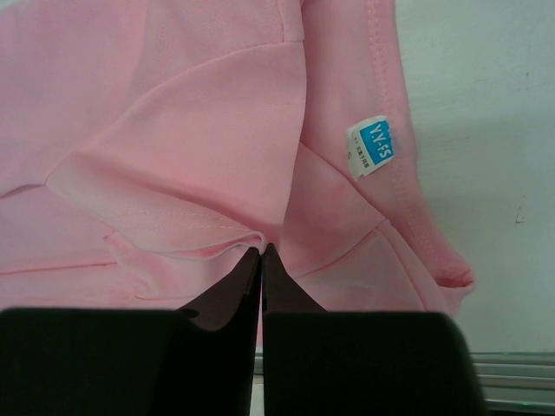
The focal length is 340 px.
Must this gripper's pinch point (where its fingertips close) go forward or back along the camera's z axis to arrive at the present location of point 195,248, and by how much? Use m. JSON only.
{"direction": "forward", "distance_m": 0.033}

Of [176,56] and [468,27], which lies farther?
[176,56]

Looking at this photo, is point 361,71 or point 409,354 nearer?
point 409,354

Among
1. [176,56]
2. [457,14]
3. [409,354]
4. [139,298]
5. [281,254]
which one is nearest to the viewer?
[409,354]

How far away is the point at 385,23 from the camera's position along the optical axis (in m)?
0.149

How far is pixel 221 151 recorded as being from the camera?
0.180 m

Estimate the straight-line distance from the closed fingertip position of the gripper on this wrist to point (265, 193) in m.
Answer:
0.038

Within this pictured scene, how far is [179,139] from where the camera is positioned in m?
0.184

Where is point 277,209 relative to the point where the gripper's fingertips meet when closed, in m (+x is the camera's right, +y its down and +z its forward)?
(0.006, -0.019, 0.027)

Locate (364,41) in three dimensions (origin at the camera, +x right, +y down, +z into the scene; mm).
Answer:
(40, -78, 154)

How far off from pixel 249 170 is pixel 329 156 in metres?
0.043

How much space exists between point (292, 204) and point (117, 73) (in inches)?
4.82

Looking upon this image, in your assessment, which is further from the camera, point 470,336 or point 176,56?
point 470,336

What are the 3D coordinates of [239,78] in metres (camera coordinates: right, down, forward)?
(-0.018, -0.065, 0.163)

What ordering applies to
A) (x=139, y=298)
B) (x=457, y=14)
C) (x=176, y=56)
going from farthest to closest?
(x=139, y=298), (x=176, y=56), (x=457, y=14)

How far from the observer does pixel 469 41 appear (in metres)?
0.145

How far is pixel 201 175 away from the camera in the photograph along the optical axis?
0.609 ft

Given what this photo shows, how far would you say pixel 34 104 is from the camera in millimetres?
210

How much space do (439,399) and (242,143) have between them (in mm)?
160

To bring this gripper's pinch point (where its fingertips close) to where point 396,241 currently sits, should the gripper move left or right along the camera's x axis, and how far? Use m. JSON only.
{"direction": "right", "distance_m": 0.070}

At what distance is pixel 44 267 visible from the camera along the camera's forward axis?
0.265m

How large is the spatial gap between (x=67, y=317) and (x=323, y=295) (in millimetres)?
186

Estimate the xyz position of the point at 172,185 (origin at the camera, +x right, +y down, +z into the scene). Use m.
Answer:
(-0.059, -0.016, 0.189)

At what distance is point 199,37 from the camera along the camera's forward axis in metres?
0.158

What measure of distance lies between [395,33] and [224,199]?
114 mm

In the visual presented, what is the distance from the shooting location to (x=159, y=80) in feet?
0.573

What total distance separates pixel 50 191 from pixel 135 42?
0.413 ft
